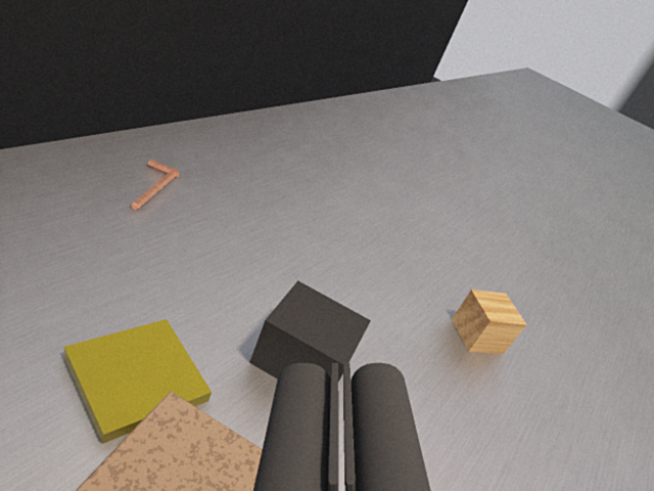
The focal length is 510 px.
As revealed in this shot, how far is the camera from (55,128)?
60.9cm

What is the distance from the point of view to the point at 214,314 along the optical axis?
278 millimetres

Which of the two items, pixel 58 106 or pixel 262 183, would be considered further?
pixel 58 106

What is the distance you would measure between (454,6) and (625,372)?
1150mm

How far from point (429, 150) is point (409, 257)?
0.769ft

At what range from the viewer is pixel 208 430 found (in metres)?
0.193

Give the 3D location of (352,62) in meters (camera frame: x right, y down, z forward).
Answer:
(0.052, -0.376, 1.052)

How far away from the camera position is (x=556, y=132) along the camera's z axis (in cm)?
85.0

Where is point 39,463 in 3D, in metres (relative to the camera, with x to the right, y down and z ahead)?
(-0.107, 0.081, 0.190)

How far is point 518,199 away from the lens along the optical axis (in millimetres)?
556

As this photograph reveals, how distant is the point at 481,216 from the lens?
492 millimetres

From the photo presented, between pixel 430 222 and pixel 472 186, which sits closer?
pixel 430 222

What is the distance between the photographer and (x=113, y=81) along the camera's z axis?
634mm

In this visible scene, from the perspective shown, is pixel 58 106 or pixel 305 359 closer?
pixel 305 359

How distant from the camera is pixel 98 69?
0.608 meters

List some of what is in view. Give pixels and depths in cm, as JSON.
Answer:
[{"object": "hex key", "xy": [157, 185], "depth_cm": 34.6}, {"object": "block", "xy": [308, 332], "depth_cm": 24.5}, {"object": "tile", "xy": [132, 375], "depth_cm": 22.4}, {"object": "cube", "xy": [487, 322], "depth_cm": 31.1}]

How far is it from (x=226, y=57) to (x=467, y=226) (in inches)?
19.09

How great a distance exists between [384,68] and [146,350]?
1069mm
